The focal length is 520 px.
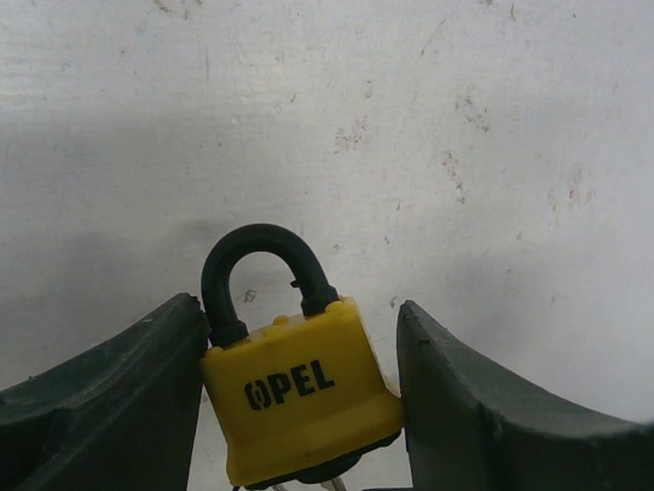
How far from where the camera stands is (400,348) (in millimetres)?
136

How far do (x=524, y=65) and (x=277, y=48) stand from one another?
0.486 feet

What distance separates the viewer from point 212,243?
191mm

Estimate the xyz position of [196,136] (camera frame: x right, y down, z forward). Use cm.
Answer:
(-4.5, -3.8, 18.0)

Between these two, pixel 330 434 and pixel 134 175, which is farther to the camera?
pixel 134 175

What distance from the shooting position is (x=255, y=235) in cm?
13.8

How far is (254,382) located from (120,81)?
0.104 meters

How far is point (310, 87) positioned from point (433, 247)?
0.337ft

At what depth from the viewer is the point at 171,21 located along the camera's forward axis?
0.168 m

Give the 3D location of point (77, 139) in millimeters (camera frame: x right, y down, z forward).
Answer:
(-77, -32, 159)

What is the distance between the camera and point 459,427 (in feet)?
0.259

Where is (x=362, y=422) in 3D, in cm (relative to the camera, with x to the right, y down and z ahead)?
(0.8, 4.2, 12.4)

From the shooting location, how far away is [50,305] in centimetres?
16.3

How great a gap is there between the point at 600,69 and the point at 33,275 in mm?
321

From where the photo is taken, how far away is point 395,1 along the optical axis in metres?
0.220

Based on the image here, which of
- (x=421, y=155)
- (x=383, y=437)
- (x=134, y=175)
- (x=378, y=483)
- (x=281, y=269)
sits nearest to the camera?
(x=383, y=437)

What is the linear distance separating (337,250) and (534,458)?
0.175 m

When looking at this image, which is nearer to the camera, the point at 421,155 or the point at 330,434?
the point at 330,434

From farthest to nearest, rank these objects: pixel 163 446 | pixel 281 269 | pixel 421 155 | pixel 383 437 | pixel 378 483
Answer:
pixel 378 483, pixel 421 155, pixel 281 269, pixel 383 437, pixel 163 446

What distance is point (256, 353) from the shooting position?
0.408 ft

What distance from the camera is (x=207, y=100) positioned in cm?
18.0

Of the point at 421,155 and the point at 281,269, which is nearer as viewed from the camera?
the point at 281,269
